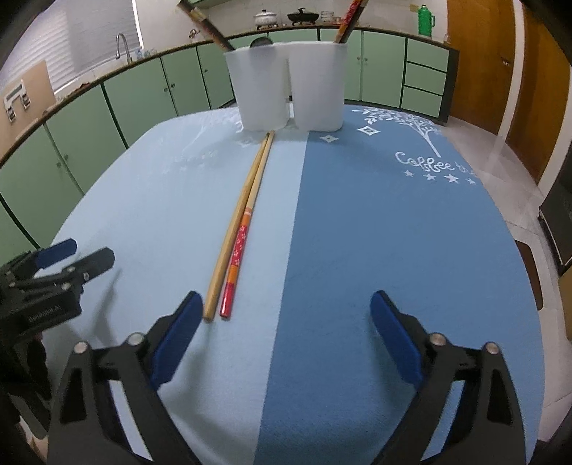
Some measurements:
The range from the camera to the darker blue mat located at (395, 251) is 14.5 centimetres.
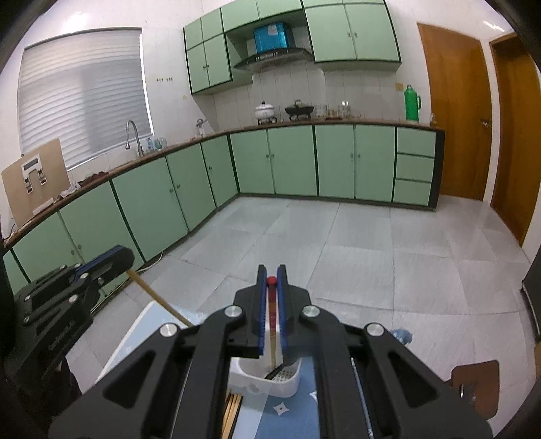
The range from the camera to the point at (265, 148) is 199.3 centimetres.
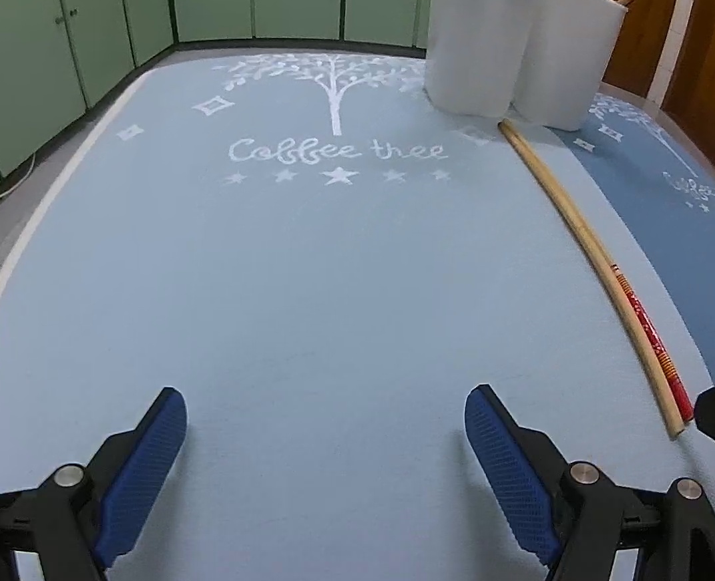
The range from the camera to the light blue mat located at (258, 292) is 16.0 centimetres.
